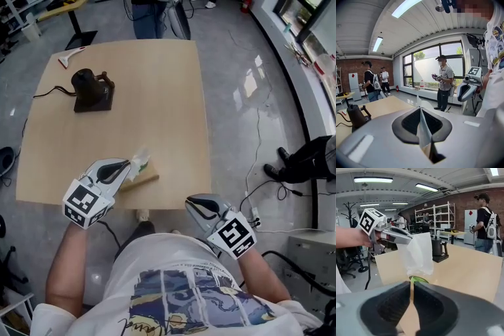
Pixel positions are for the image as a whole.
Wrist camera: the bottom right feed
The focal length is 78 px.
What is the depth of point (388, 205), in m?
4.902
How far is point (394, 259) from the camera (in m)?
0.753
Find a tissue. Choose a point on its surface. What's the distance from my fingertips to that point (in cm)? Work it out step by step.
Where the fingertips would meet: pixel (406, 279), depth: about 10.7 cm
Tissue: pixel (418, 252), depth: about 24.7 cm
Forward = object depth - fingertip depth = 24.7 - 10.7 = 14.0 cm
Right of the fingertips: about 3.0 cm
Down from the fingertips: about -2.4 cm
Total distance = sqrt(forward^2 + right^2 + down^2) = sqrt(14.0^2 + 3.0^2 + (-2.4)^2) = 14.5 cm
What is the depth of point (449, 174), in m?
2.206
